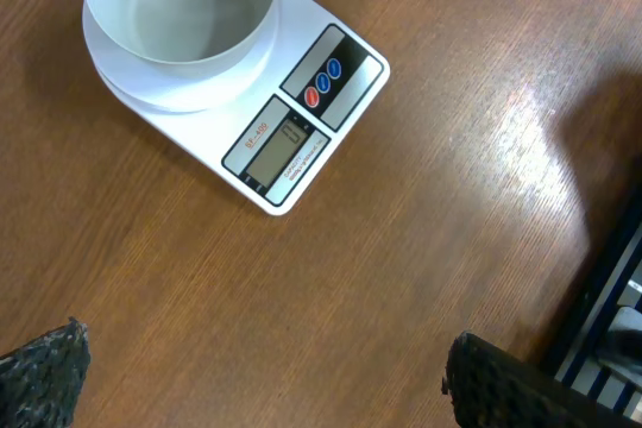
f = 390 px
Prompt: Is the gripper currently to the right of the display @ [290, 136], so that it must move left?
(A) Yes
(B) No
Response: (B)

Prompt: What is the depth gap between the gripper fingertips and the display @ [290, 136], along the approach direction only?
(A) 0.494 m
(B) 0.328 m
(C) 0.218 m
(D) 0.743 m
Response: (C)

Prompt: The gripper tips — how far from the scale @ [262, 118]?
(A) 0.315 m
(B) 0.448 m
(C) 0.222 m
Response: (C)

